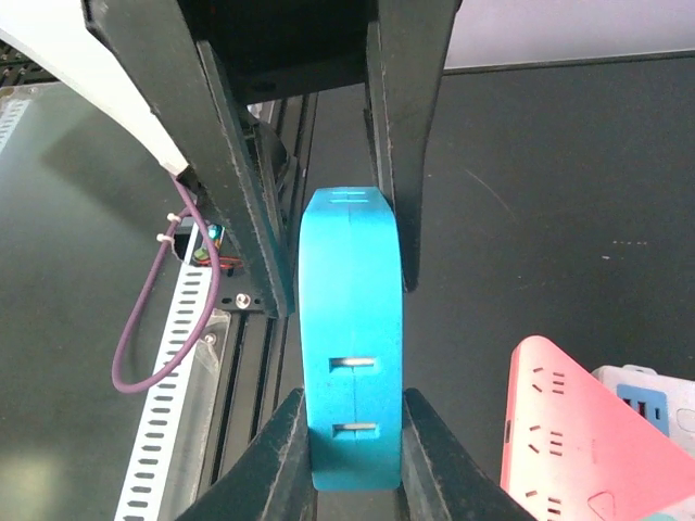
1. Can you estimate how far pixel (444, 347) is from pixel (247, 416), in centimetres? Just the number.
19.1
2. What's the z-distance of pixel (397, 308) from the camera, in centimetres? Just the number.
6.9
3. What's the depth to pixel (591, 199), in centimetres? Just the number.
43.7
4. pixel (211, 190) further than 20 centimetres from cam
nope
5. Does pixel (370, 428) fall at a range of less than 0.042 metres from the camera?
nope
